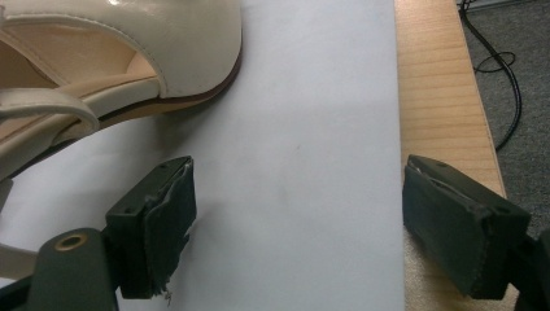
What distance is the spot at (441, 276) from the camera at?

approximately 3.5 in

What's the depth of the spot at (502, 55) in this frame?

approximately 35.2 in

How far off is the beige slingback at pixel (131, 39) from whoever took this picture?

approximately 3.6 in

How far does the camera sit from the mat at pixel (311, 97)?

approximately 4.8 in

